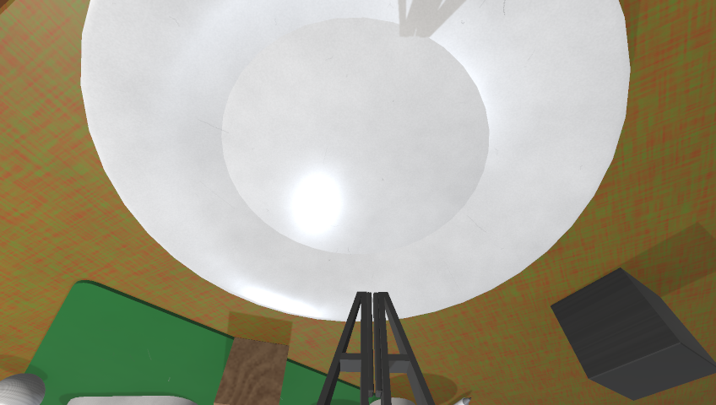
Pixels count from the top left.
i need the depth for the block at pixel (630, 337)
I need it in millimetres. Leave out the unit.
212
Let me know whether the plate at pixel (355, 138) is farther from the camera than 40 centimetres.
No
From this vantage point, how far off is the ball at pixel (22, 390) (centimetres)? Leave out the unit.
31.3
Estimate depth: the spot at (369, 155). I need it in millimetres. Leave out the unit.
177
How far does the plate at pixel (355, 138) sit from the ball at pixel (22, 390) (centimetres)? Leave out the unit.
40.5
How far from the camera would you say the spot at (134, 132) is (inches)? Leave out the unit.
6.1
